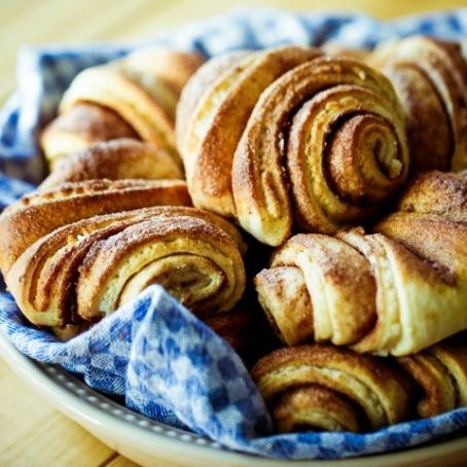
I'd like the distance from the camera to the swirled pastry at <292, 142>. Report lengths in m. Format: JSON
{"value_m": 0.413}
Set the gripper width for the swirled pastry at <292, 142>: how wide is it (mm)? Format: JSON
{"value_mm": 85}
